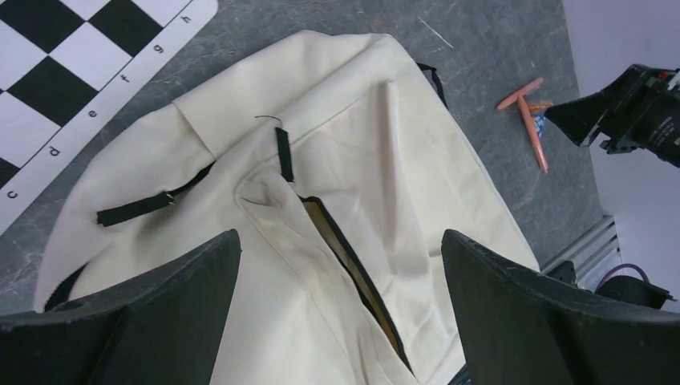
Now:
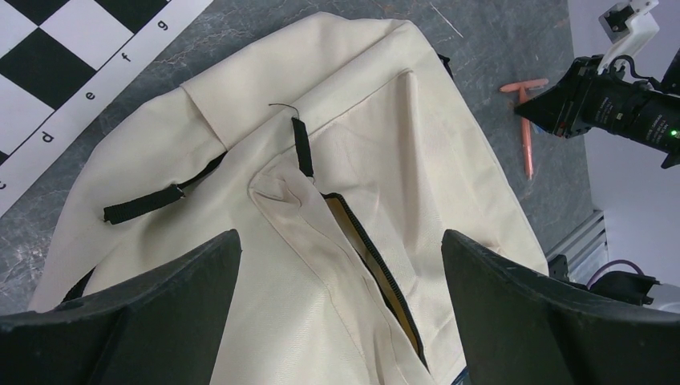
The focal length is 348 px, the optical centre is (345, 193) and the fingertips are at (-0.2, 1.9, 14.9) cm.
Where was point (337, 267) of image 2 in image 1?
[318, 267]
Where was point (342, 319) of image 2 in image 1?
[325, 318]
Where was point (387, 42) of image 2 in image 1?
[367, 54]
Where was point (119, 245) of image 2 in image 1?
[110, 245]
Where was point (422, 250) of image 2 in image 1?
[400, 250]
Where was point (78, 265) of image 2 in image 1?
[70, 264]
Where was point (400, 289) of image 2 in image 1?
[376, 288]
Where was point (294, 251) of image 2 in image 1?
[277, 252]
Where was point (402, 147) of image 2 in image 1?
[382, 153]
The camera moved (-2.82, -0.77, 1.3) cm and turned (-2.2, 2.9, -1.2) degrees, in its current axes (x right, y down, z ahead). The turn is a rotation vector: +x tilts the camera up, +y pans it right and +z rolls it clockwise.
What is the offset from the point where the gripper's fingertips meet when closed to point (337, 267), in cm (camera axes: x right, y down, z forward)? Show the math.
Same point in image 1: (318, 267)
Lens distortion: small
Without the rotation = (318, 267) rotated by (2.2, -2.9, 1.2) degrees = (299, 253)
Shift in x = 299 − 337 = -38 px
Pixels from centre = 299 − 345 = -46 px
Depth = (focal length × move right − pixels from centre × move ahead) / shift = (348 × (-2.82) − (-46) × 1.3) / (-38) = (-981.36 − (-59.8)) / (-38) = -921.56 / (-38) = 24.3 cm
Right of the camera = (x − centre x) × depth / focal length = (337 − 345) × 24.3 / 348 = -0.6 cm
Down from the camera = (y − centre y) × depth / focal length = (267 − 193) × 24.3 / 348 = 5.2 cm
From the fingertips = (right, down, depth) − fingertips = (-0.6, 5.2, 24.3) − (-0.2, 1.9, 14.9) = (-0.4, 3.3, 9.4) cm
Between the fingers? no
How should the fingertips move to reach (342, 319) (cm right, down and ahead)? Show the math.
Same point in image 1: (325, 318)
Lens distortion: small
Without the rotation = (325, 318) rotated by (2.2, -2.9, 1.2) degrees = (305, 303)
Shift in x = 305 − 342 = -37 px
Pixels from centre = 305 − 345 = -40 px
Depth = (focal length × move right − pixels from centre × move ahead) / shift = (348 × (-2.82) − (-40) × 1.3) / (-37) = (-981.36 − (-52)) / (-37) = -929.36 / (-37) = 25.1 cm
Right of the camera = (x − centre x) × depth / focal length = (342 − 345) × 25.1 / 348 = -0.2 cm
Down from the camera = (y − centre y) × depth / focal length = (319 − 193) × 25.1 / 348 = 9.1 cm
From the fingertips = (right, down, depth) − fingertips = (-0.2, 9.1, 25.1) − (-0.2, 1.9, 14.9) = (0.0, 7.2, 10.2) cm
Between the fingers? no
